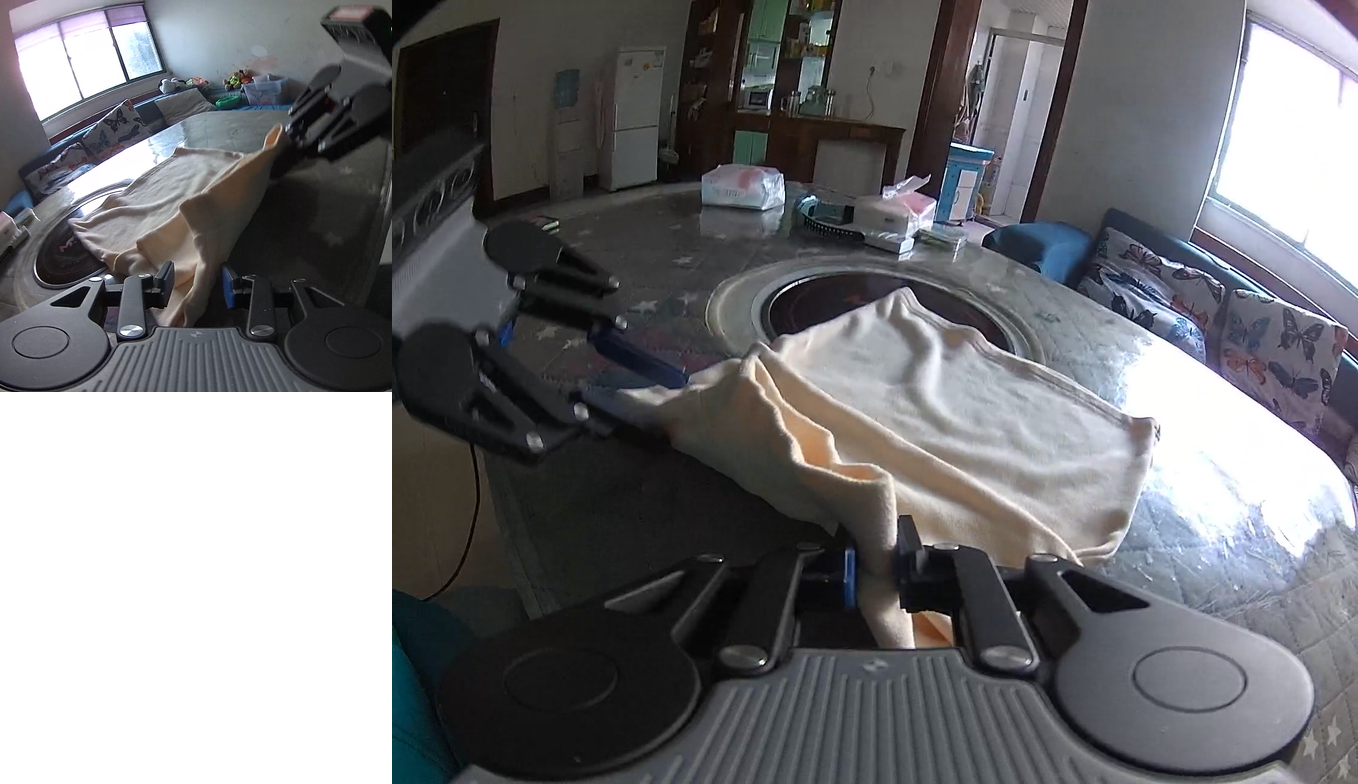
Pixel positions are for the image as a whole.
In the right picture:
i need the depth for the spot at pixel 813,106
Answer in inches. 93.6 in
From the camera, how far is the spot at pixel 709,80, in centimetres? 331.7 cm
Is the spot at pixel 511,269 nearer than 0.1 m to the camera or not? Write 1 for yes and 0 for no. 0
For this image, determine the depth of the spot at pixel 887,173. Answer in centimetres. 248.4 cm
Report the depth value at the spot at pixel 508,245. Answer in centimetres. 16.6 cm
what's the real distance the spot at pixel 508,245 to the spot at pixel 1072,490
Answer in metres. 0.361 m
